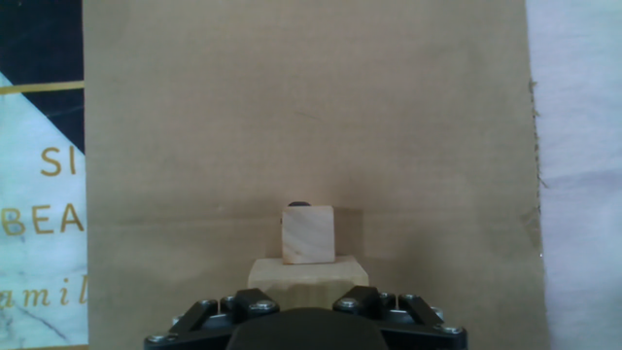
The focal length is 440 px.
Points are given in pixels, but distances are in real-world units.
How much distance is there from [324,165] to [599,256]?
18.8 cm

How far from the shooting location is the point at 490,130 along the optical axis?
0.937 feet

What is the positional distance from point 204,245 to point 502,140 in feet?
0.666

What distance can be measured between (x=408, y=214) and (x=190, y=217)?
0.457 ft

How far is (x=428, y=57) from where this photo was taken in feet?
0.938

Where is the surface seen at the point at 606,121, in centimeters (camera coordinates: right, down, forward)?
(19.3, -3.3, 29.0)

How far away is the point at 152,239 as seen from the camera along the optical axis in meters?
0.277

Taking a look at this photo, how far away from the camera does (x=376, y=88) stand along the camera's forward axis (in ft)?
0.932

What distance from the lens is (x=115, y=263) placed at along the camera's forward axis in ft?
0.908

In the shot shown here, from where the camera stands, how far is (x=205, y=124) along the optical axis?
0.920ft

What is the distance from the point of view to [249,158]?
0.280m

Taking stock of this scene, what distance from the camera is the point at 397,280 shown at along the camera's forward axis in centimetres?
28.0

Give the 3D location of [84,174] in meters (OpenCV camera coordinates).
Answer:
(-0.146, 0.002, 0.281)

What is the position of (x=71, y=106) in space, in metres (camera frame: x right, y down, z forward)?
(-0.155, -0.041, 0.281)

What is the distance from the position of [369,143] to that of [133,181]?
5.99 inches

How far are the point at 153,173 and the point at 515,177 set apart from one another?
0.762 feet

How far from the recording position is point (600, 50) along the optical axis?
0.955 ft

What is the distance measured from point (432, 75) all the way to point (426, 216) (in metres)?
0.091
